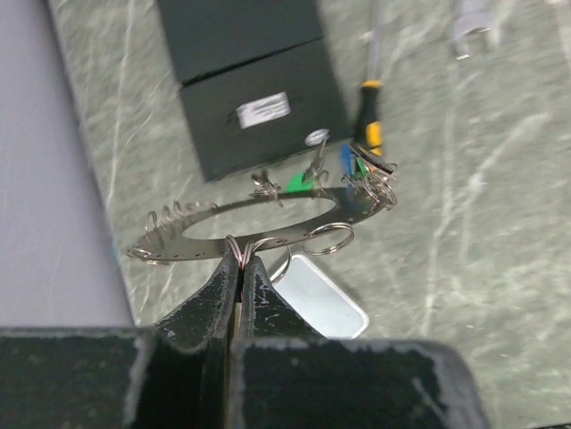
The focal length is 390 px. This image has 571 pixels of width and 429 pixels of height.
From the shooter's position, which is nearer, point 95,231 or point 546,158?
point 546,158

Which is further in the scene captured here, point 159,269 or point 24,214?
point 159,269

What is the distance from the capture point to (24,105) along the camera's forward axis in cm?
36.9

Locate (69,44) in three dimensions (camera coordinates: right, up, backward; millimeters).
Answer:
(-247, 194, -422)

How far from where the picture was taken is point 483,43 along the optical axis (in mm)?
392

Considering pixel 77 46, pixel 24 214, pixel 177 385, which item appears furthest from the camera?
pixel 77 46

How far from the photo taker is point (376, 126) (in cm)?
38.2

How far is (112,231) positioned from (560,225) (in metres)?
0.474

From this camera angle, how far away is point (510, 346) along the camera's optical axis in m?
0.407

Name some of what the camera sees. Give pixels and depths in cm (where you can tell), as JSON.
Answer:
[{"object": "keyring", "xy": [187, 234]}, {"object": "black box", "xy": [250, 80], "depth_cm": 38.5}]

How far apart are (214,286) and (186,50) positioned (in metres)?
0.347

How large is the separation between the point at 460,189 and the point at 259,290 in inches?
13.93

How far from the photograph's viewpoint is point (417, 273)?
40.9 centimetres

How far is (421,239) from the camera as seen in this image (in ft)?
1.336

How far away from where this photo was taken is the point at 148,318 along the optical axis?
1.421 feet

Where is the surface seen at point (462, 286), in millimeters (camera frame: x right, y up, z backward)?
(182, -74, -407)

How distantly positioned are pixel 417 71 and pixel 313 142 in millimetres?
129

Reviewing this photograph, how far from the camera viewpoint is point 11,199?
32.2 centimetres
